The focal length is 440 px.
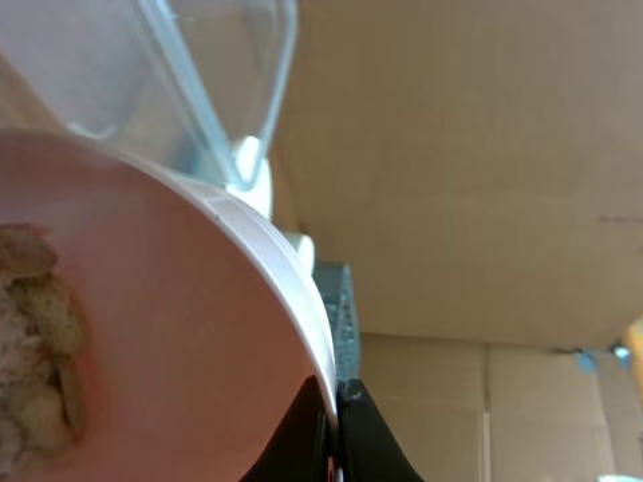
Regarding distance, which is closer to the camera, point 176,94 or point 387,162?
point 176,94

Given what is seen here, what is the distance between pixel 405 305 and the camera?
1081 millimetres

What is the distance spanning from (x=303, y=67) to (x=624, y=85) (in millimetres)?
388

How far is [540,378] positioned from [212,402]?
1163mm

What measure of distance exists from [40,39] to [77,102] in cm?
3.6

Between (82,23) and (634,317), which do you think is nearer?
(82,23)

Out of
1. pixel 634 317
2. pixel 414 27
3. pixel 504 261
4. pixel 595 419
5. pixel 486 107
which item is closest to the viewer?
pixel 414 27

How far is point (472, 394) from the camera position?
1.095 metres

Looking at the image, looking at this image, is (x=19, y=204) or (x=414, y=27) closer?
(x=19, y=204)

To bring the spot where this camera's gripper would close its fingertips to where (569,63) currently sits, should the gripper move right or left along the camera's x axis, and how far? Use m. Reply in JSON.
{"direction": "right", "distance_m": 0.285}

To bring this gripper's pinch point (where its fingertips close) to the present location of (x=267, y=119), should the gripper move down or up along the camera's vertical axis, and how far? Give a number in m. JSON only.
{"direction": "up", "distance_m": 0.116}

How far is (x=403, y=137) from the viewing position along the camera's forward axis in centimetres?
63.1

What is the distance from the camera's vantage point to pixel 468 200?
718 mm

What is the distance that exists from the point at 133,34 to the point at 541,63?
17.21 inches

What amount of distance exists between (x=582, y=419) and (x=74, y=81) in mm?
1209

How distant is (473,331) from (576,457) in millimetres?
361

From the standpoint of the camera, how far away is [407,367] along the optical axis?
1.162 meters

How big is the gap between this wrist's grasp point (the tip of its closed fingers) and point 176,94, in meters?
0.156

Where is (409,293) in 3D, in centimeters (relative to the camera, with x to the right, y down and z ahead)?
(21.0, 12.6, 103.2)

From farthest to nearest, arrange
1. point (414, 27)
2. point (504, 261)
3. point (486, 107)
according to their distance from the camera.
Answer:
1. point (504, 261)
2. point (486, 107)
3. point (414, 27)

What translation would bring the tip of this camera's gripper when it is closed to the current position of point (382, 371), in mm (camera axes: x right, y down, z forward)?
(163, 319, 1074)

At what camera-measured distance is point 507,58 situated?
0.499 m

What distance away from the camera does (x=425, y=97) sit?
566 mm

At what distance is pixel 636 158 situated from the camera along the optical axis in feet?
1.903

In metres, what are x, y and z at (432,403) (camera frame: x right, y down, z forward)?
(0.284, 0.417, 1.102)

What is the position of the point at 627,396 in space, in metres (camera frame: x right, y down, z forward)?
(0.749, 0.382, 1.030)

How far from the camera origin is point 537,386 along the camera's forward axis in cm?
107.7
